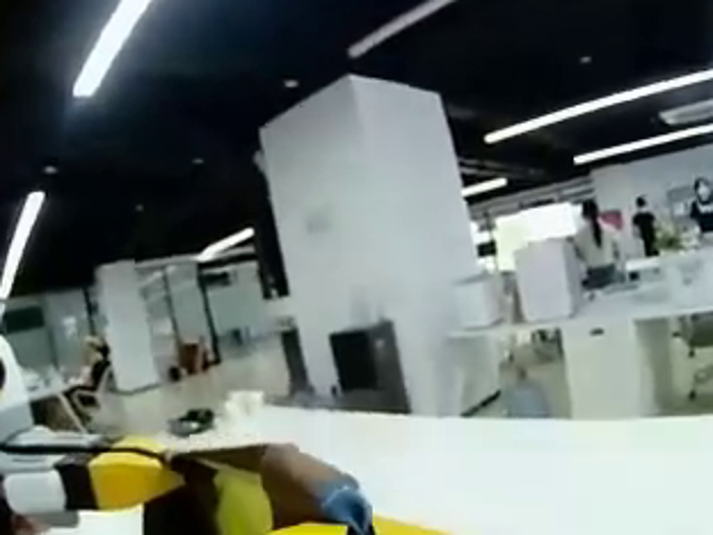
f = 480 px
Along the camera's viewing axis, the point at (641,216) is 5737 millimeters out.
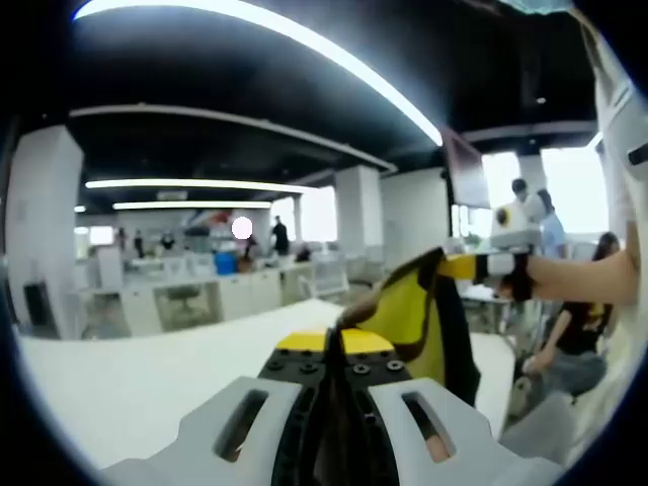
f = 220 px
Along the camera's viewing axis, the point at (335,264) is 2664 millimeters out.
